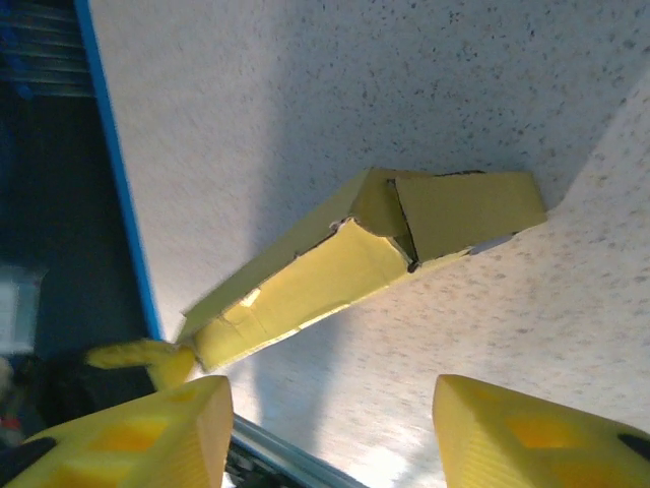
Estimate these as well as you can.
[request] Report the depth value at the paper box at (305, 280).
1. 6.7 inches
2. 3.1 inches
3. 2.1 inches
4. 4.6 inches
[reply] 1
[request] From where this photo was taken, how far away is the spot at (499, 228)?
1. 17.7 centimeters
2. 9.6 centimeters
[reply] 1
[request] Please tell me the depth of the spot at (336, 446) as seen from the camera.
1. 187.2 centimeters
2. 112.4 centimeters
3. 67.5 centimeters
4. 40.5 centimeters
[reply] 4
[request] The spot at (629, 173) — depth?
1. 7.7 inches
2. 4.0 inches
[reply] 1
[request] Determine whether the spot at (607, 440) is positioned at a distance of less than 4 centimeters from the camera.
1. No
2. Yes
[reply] 1
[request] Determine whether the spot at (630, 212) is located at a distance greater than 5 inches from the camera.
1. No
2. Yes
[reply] 2
